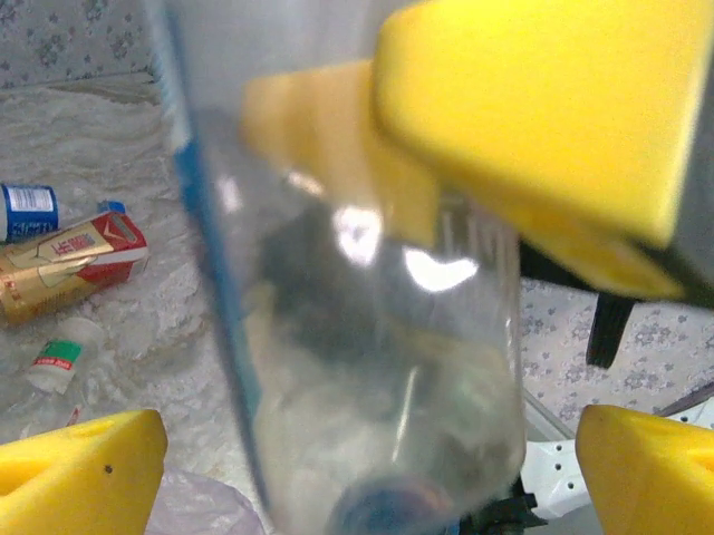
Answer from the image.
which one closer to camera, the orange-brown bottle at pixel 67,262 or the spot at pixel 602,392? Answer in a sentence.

Out of the orange-brown bottle at pixel 67,262 and the spot at pixel 602,392, closest to the camera is the orange-brown bottle at pixel 67,262.

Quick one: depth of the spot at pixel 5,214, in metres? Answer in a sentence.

In this image, the depth of the spot at pixel 5,214 is roughly 0.407 metres.

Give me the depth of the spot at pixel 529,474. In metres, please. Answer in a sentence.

Seen from the camera, the spot at pixel 529,474 lies at a depth of 0.422 metres.

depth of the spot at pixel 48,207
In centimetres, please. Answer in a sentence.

The z-distance from the camera to the spot at pixel 48,207 is 43.0 centimetres.

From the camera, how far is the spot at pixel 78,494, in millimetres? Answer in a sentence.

The spot at pixel 78,494 appears at a camera distance of 68 millimetres.

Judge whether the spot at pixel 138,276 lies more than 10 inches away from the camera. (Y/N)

Y.

